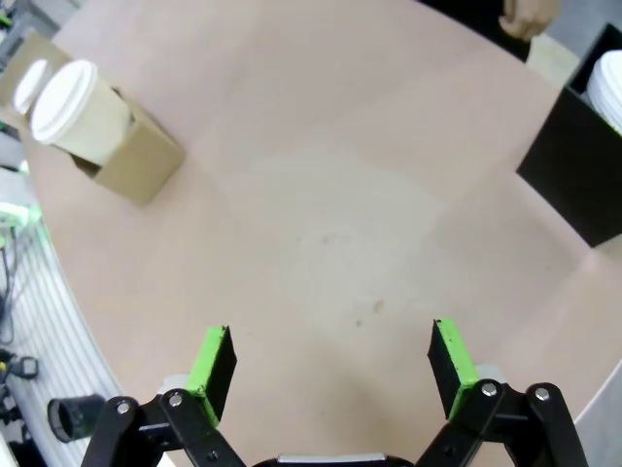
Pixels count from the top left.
1. Which of these is closer to the viewer: point (606, 137) or point (232, 415)?
Point (606, 137).
2. Point (40, 125): less than 21 in from camera?
Yes.
3. Quick check: how far is point (606, 137) from point (232, 415)?
~16 in.
4. So how far away from us is point (576, 145) in this picture?
~8 in.
5. Could you check if point (219, 129) is closer to the camera than 30 in?
Yes.
